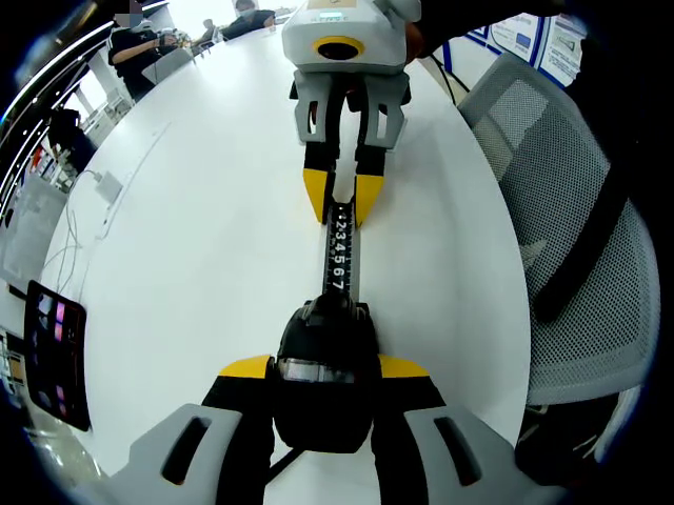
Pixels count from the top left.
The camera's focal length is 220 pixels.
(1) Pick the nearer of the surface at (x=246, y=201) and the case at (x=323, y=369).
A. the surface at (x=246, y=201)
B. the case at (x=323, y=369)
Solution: B. the case at (x=323, y=369)
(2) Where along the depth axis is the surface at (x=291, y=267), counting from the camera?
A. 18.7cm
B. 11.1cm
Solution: A. 18.7cm
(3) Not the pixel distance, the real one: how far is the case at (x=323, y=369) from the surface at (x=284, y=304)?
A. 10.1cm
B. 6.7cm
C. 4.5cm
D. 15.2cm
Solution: A. 10.1cm
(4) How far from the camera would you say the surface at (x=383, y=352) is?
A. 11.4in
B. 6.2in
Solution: B. 6.2in
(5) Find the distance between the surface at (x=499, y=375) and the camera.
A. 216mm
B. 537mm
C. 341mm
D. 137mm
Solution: D. 137mm
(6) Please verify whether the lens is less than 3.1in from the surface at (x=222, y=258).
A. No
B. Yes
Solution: A. No
